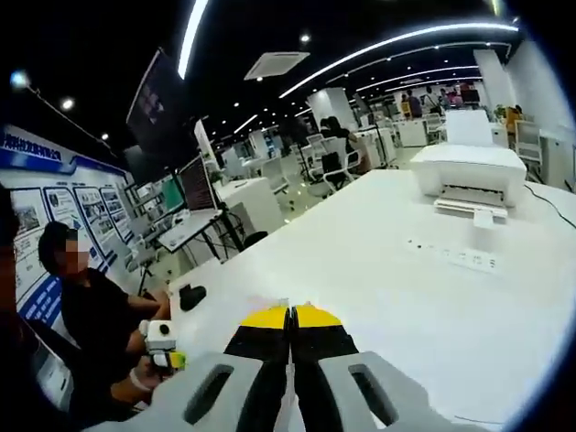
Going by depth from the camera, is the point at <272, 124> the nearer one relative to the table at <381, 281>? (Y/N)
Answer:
N
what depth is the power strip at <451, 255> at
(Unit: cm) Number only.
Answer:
30
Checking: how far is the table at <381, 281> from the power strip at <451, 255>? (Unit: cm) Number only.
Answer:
18
